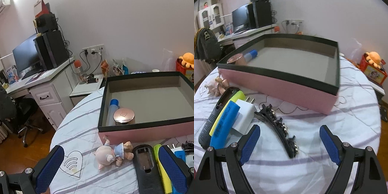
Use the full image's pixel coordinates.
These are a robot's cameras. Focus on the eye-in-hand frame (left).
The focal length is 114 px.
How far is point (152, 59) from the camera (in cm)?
107.0
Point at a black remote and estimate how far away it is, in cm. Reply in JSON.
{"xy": [148, 180], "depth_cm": 16.7}
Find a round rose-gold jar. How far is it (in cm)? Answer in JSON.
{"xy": [124, 115], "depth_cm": 23.8}
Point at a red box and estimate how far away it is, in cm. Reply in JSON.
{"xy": [193, 73], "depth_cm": 86.4}
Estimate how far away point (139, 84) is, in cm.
39.6
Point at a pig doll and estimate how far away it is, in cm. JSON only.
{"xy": [111, 156], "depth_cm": 19.6}
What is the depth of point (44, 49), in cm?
79.3
